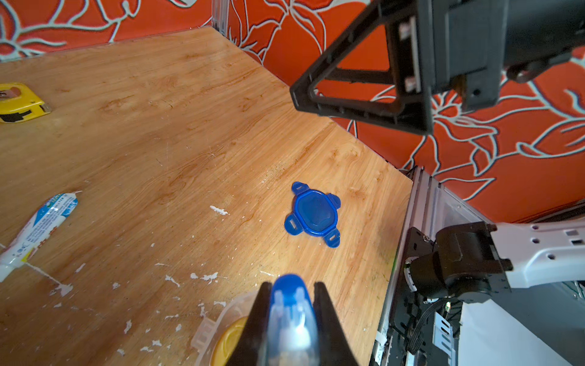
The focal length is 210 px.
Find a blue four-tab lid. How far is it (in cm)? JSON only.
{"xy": [313, 216], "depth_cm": 36.6}
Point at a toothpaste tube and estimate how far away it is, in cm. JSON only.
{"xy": [53, 212], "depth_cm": 23.8}
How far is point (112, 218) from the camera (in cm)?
26.7
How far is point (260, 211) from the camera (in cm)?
34.4
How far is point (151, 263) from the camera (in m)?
0.256
